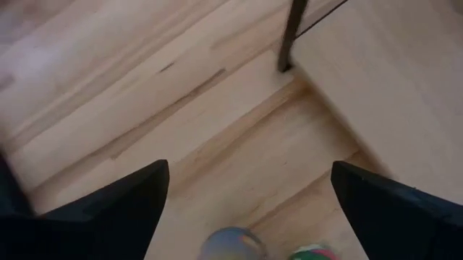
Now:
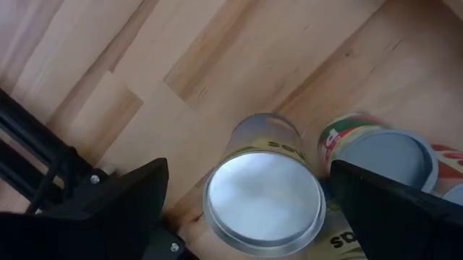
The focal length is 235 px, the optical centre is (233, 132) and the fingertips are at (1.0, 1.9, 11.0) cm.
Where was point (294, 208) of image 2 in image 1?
out of view
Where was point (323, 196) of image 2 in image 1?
out of view
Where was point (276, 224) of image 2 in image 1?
out of view
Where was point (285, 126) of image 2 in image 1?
[256, 245]
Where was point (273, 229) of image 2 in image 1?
out of view
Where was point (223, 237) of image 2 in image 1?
out of view
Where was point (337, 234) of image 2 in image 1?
out of view
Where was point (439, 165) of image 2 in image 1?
out of view
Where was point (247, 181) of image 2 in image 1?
out of view
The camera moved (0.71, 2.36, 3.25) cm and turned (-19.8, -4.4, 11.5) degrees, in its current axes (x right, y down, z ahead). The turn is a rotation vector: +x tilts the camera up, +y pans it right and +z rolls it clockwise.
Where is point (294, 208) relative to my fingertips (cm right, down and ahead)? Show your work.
Same point in image 1: out of view, so can't triangulate
Depth by eye: about 13.0 cm
Right of the camera = (x - centre x) * depth / focal length = (294 - 233) * 13.0 / 235 = 3.4 cm
Down from the camera = (y - centre y) * depth / focal length = (208 - 132) * 13.0 / 235 = 4.2 cm
From the fingertips = (right, down, depth) - fingertips = (3.4, 4.2, 13.0) - (1.0, 1.9, 11.0) = (2.4, 2.3, 2.0) cm
Would closing now pinch that exact spot? no
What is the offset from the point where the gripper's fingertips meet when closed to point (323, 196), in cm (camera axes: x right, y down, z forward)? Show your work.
Same point in image 1: out of view, so can't triangulate
Depth by eye: about 12.6 cm
Right of the camera = (x - centre x) * depth / focal length = (323 - 233) * 12.6 / 235 = 4.8 cm
Down from the camera = (y - centre y) * depth / focal length = (196 - 132) * 12.6 / 235 = 3.4 cm
From the fingertips = (right, down, depth) - fingertips = (4.8, 3.4, 12.6) - (1.0, 1.9, 11.0) = (3.8, 1.5, 1.6) cm
Would closing now pinch that exact spot? no
